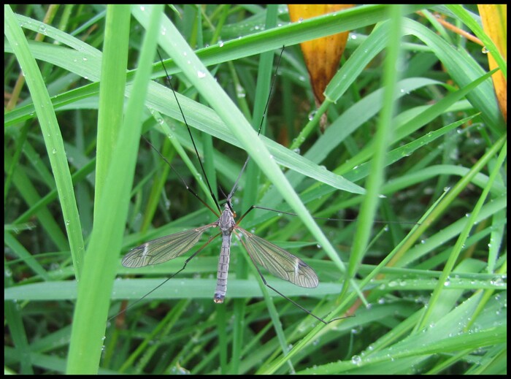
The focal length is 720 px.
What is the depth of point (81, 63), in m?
0.11
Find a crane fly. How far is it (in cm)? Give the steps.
Location: (227, 228)
Edges: (146, 140), (341, 318)
Span in the image = sqrt((341 - 146)^2 + (318 - 140)^2) = 264 px
Real span: about 4.7 cm
Distance from the camera = focal length * real span / span in the image = 720 * 4.7 / 264 = 12.8 cm
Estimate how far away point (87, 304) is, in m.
0.09
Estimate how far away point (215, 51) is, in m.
0.11
